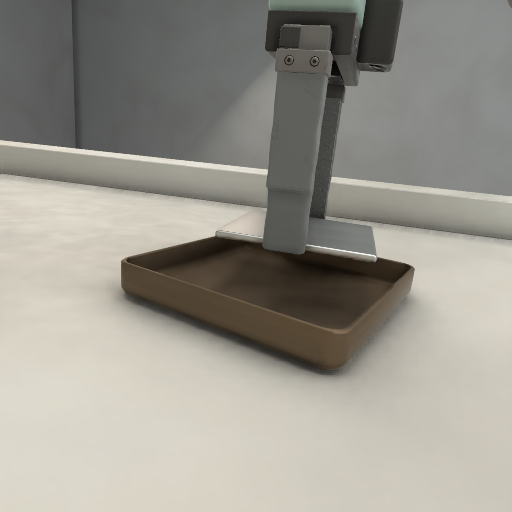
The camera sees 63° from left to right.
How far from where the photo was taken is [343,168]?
2517mm

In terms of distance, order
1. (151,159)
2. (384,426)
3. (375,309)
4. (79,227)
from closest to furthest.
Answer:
(384,426), (375,309), (79,227), (151,159)

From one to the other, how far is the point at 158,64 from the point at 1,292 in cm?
273.3

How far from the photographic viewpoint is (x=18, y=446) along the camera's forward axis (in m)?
0.134

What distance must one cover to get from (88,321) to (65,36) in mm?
3026

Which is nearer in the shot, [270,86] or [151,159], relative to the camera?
[151,159]

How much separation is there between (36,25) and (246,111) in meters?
1.298

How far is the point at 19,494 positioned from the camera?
4.61 inches

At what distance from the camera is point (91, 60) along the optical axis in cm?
274.4

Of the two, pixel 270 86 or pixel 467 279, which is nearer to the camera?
pixel 467 279

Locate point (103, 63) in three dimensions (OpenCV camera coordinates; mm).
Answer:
(-998, -1260, 2729)

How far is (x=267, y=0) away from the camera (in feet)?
7.853

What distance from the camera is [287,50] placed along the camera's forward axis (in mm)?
210

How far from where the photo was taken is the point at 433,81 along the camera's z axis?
2.287 meters

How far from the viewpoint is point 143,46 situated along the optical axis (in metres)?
2.636

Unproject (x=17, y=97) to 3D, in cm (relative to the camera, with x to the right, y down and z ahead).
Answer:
(-134.9, -89.7, 235.9)

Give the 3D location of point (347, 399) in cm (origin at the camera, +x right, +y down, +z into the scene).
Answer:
(3.8, 6.0, 17.5)

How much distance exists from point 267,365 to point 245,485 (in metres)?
0.071

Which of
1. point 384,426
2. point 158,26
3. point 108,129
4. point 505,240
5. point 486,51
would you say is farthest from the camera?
point 108,129

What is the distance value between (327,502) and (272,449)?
0.084 feet

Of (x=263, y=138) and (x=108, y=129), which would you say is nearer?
(x=263, y=138)

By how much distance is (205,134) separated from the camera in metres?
2.676

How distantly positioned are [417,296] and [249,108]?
2453mm
